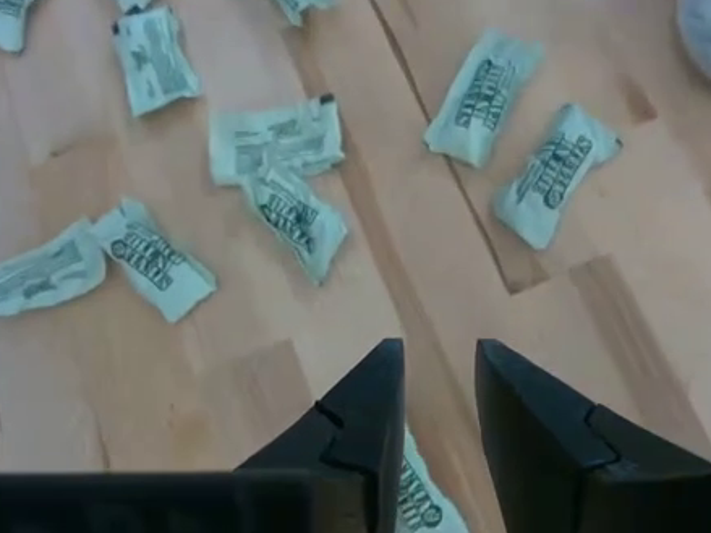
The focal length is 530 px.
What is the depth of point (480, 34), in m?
0.23
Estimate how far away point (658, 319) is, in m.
0.20
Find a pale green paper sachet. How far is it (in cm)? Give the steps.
Pixel: (170, 279)
Opposite edges: (130, 281), (169, 243)
Size in the image = √((169 − 130)² + (281 − 243)²) = 54 px
Physical size ≈ 2.3 cm
Distance from the camera = focal length × physical size / size in the image = 530 × 2.3 / 54 = 22.6 cm
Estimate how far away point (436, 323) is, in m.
0.21
